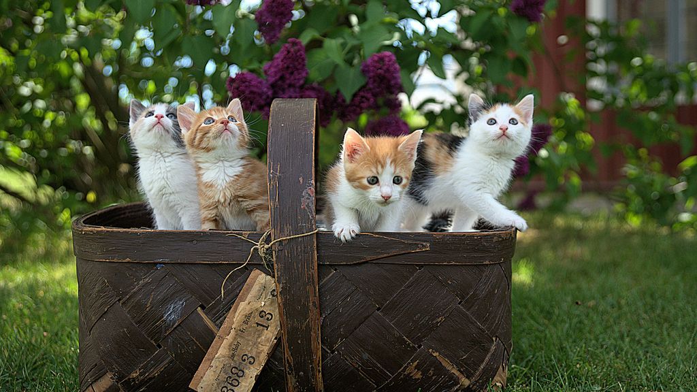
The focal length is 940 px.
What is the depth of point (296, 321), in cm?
89.7
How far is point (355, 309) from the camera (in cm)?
91.2
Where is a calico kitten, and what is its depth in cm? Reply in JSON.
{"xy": [470, 168], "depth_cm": 101.0}
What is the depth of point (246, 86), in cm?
108.4
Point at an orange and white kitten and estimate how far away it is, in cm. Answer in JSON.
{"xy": [226, 169], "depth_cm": 99.1}
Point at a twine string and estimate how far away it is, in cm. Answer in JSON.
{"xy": [261, 250], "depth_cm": 89.5}
